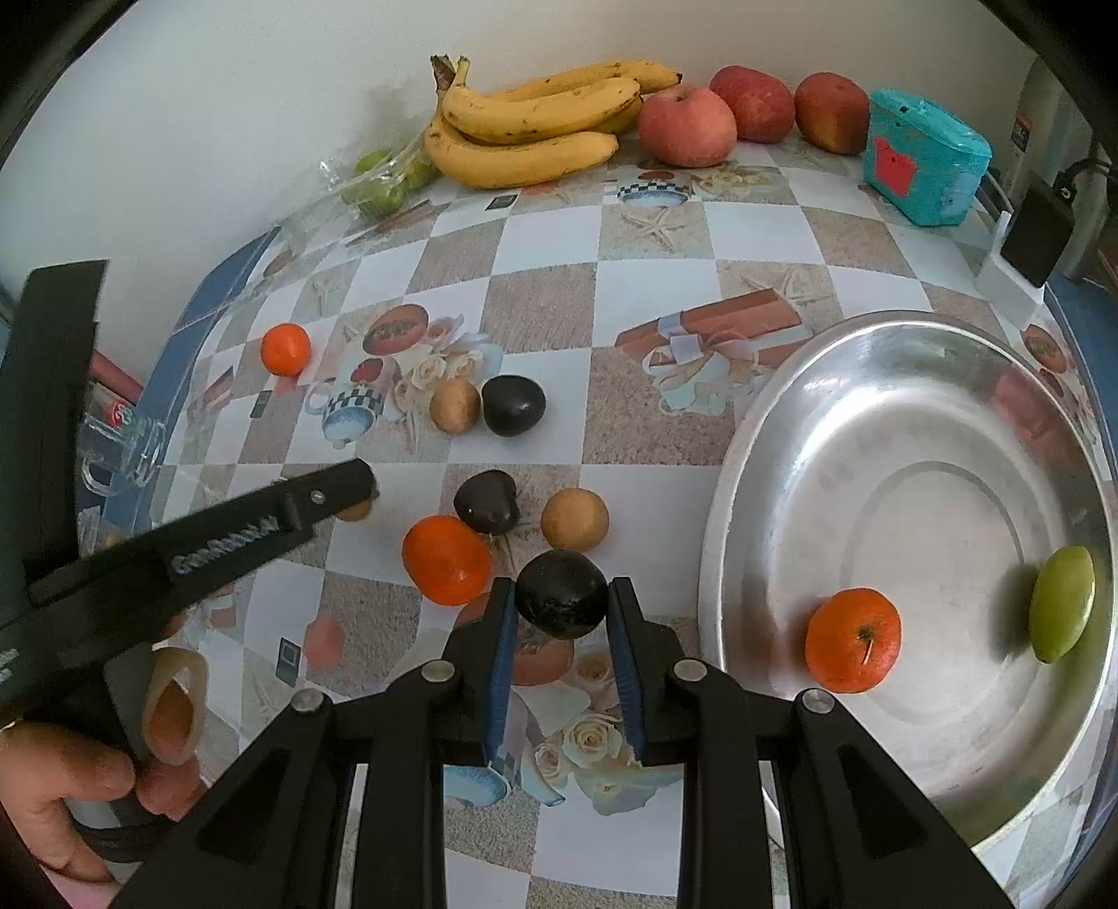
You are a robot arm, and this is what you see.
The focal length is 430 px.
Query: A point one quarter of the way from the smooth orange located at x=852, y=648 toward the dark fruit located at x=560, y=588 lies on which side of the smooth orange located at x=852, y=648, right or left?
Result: Left.
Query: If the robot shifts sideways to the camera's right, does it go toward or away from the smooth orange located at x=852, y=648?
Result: Toward.
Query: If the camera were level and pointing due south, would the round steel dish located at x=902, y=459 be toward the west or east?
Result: West.
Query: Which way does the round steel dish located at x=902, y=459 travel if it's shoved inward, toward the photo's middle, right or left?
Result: Left.
